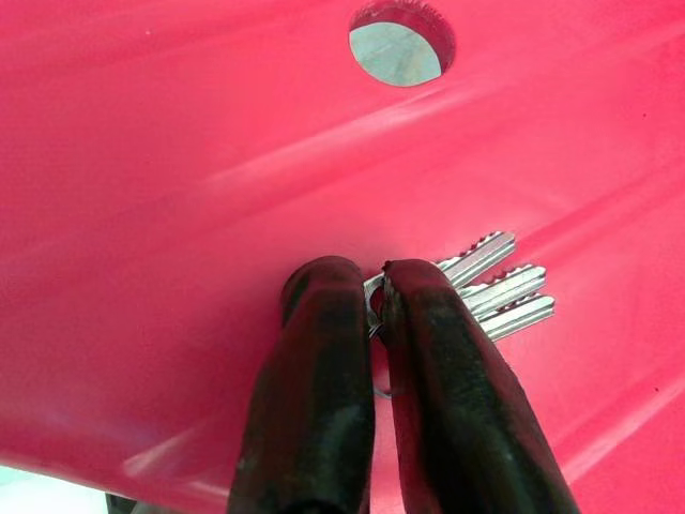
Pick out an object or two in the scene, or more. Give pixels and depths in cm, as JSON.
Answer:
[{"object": "keys", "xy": [504, 289], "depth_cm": 11.1}]

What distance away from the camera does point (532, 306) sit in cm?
11.2

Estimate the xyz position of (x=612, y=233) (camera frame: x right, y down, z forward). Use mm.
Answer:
(79, -6, 124)

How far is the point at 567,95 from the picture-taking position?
13.0 centimetres

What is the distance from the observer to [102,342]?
8.9cm

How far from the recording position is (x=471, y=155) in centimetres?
11.8

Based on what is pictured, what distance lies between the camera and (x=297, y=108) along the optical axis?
0.359ft

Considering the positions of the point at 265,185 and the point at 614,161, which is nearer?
the point at 265,185

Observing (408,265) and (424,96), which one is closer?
(408,265)

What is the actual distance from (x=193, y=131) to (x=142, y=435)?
0.223 feet

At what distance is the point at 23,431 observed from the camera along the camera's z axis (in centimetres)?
8.3

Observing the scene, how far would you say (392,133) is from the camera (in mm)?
114

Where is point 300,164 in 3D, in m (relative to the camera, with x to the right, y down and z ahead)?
(-0.010, -0.022, 0.107)

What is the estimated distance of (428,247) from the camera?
11.0 cm

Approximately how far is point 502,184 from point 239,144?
71mm

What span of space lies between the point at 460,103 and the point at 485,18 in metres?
0.03

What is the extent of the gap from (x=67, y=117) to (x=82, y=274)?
37 mm

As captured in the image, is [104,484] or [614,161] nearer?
[104,484]
